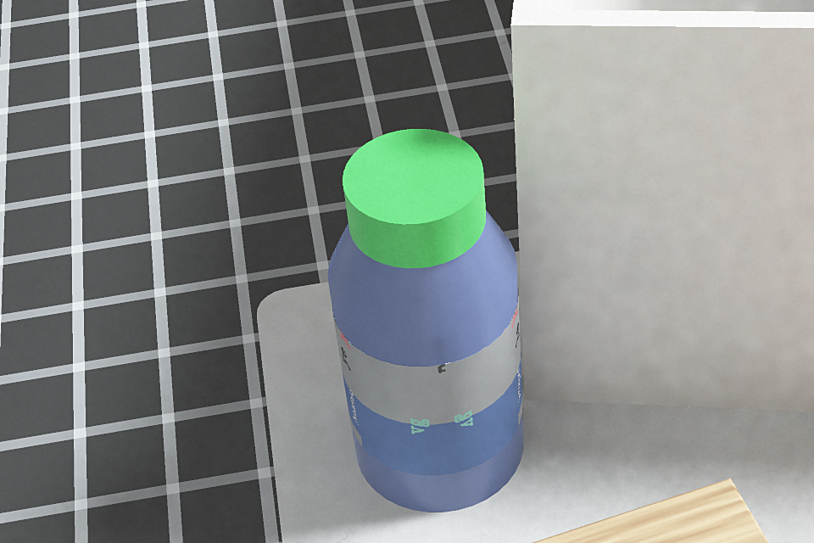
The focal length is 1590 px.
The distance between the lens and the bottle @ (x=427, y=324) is 0.342 meters.
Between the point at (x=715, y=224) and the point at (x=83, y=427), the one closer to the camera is the point at (x=715, y=224).
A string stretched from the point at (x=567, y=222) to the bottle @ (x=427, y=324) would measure 0.045 meters.
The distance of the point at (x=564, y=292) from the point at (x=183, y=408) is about 0.109 meters.
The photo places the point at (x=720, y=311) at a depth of 0.379 meters.
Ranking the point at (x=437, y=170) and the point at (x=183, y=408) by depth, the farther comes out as the point at (x=183, y=408).
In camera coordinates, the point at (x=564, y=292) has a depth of 0.381 meters.
